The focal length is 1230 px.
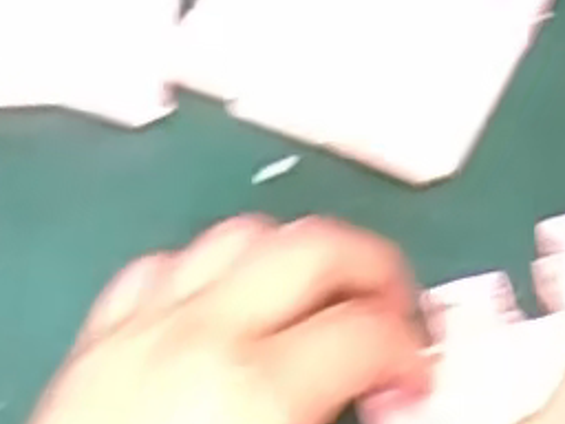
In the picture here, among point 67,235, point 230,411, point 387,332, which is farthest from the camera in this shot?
point 67,235

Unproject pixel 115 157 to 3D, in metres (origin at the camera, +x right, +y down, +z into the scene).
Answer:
(-0.059, -0.019, 0.443)

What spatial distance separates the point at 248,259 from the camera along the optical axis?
35.3 cm

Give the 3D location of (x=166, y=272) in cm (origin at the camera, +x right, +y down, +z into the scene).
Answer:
(-3.4, 1.8, 37.0)

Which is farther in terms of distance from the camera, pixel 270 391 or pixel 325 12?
pixel 325 12

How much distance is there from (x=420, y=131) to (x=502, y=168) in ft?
0.107

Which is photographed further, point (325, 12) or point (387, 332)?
point (325, 12)

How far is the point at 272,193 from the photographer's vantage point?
434mm

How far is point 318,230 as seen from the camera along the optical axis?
0.364 m

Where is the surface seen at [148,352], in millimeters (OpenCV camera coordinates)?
(-35, 37, 331)

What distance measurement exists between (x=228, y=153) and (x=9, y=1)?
10.7 cm

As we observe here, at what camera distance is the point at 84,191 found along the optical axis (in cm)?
43.6

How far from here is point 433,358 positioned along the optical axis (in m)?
0.388

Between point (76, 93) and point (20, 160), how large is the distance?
0.032m

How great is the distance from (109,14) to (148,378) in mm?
188

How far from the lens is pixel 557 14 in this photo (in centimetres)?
46.9

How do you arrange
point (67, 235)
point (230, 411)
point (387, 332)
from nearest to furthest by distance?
point (230, 411) → point (387, 332) → point (67, 235)

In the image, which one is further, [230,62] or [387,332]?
[230,62]

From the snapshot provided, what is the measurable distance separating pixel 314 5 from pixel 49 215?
0.420ft

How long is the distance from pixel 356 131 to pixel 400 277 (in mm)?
79

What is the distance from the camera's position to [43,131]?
1.471 feet

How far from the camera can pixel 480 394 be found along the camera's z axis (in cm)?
37.6

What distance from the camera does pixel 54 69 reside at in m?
0.459
